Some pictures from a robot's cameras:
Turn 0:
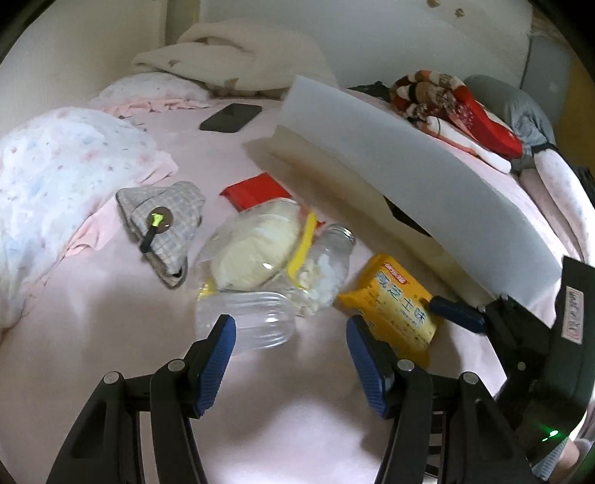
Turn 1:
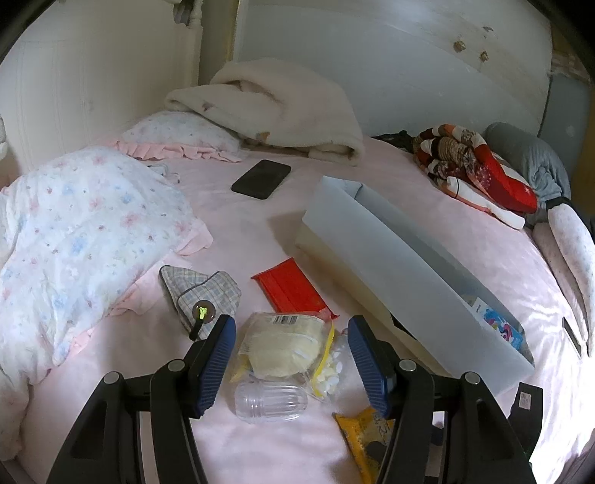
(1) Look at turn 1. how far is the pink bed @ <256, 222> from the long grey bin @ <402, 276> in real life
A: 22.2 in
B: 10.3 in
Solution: B
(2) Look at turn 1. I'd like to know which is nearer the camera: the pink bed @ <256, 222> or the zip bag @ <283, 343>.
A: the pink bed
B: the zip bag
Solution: B
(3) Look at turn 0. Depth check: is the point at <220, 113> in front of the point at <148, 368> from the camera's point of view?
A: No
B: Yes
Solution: A
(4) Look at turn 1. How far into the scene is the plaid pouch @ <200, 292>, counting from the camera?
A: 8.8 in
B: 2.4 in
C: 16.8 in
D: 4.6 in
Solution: A
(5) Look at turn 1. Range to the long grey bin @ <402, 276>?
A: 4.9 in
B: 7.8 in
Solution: B
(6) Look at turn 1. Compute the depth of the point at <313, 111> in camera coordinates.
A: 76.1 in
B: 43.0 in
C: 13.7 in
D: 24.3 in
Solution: D
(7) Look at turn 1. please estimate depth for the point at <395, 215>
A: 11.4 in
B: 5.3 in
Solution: A
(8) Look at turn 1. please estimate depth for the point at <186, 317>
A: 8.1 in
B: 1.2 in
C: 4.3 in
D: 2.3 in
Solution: A
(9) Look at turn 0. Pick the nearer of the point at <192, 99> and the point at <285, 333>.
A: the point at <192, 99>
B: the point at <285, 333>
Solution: B
